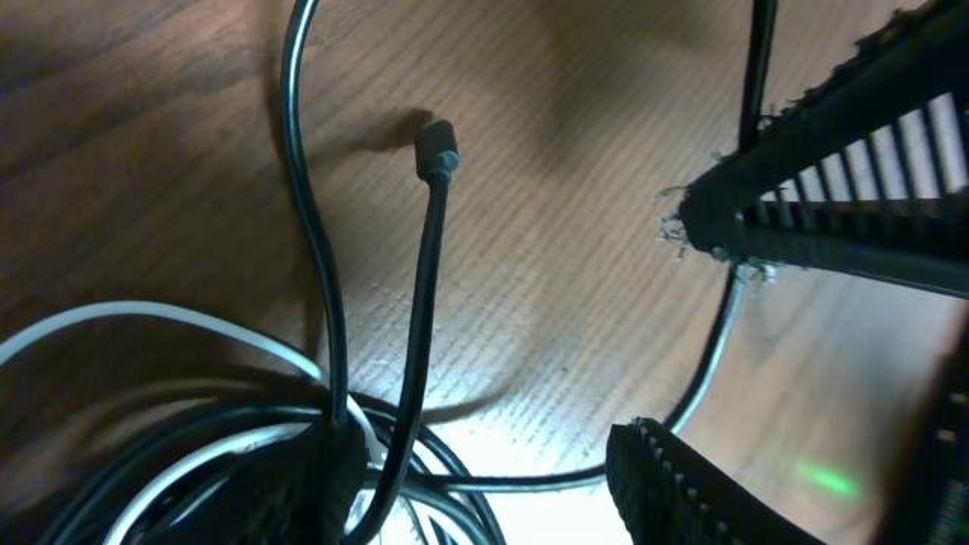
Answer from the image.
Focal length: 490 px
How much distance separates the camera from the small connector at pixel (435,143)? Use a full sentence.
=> The small connector at pixel (435,143) is at a depth of 0.136m.
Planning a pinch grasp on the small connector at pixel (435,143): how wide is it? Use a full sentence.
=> The small connector at pixel (435,143) is roughly 0.012m across.
